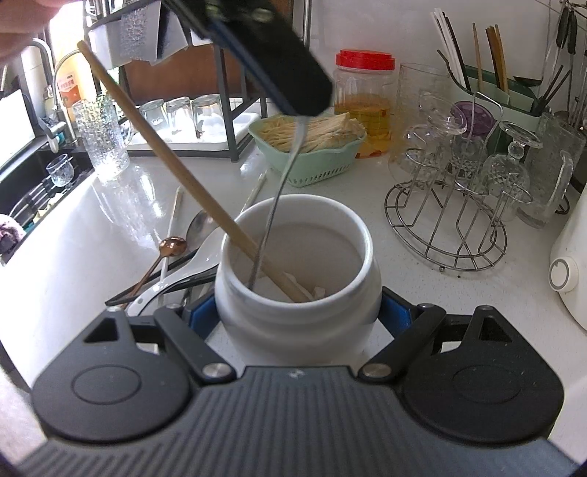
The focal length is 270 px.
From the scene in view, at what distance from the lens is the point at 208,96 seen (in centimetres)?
42.0

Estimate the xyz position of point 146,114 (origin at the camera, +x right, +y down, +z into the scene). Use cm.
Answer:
(-31.0, -22.9, 45.8)

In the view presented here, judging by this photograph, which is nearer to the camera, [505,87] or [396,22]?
[505,87]

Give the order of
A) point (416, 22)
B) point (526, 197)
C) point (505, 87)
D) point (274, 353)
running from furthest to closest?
point (416, 22) → point (505, 87) → point (526, 197) → point (274, 353)

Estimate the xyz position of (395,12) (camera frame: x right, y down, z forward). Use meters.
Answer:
(0.159, -0.349, 0.319)

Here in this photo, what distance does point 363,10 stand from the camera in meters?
0.33

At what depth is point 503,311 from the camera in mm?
206

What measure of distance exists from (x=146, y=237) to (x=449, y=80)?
461 mm

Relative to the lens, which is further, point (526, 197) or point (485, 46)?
point (485, 46)

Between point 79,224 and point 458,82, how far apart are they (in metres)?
0.60

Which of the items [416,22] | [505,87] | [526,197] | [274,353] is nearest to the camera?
[274,353]

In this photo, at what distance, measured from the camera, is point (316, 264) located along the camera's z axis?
0.15m

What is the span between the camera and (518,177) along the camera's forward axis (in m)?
0.23

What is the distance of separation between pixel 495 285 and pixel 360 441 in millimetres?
281

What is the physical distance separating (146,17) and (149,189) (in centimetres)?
28.3

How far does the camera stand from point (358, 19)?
0.35 meters

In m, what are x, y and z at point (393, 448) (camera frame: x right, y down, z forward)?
(0.016, 0.038, 0.033)

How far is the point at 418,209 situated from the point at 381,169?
0.10 metres

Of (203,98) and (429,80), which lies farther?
(203,98)

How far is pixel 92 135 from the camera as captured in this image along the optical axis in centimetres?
35.8

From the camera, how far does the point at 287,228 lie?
13.8cm

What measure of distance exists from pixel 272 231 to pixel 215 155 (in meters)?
0.33

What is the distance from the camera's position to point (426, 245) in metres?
0.27
